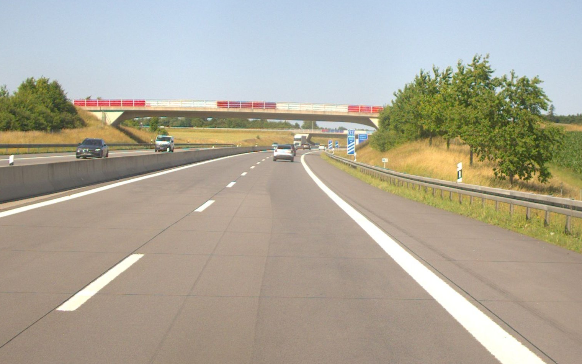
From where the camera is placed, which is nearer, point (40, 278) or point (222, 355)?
point (222, 355)

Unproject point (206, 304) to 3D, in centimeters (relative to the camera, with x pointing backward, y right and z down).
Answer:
(-1247, -80, 116)

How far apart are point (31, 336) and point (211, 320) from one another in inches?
70.0

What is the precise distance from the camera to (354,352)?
971cm

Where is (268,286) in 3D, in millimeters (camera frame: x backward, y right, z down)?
(-14072, -237, 1114)

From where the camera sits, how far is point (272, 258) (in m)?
17.7

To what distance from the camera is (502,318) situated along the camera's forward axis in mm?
11759

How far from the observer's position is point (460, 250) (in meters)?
19.8

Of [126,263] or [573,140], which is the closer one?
[126,263]

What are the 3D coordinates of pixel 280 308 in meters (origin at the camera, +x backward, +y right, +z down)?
(-12.27, -0.10, 1.17)

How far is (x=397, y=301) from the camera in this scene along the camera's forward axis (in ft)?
42.6

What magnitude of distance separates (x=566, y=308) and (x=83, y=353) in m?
5.27

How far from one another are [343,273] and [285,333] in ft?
17.3

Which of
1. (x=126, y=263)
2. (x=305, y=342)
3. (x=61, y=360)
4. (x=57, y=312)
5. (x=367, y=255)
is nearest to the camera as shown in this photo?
(x=61, y=360)

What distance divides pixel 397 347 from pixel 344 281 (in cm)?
482

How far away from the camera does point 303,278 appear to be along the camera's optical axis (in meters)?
15.0

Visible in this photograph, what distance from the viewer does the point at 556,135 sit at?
247 feet

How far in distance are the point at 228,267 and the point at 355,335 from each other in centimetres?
580

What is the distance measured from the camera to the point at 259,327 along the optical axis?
36.1 feet

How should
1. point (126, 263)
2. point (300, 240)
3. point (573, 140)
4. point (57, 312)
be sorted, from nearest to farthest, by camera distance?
point (57, 312)
point (126, 263)
point (300, 240)
point (573, 140)

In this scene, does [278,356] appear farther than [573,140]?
No

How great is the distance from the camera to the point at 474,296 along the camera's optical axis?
13517 mm

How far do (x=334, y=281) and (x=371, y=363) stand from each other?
5.63 m
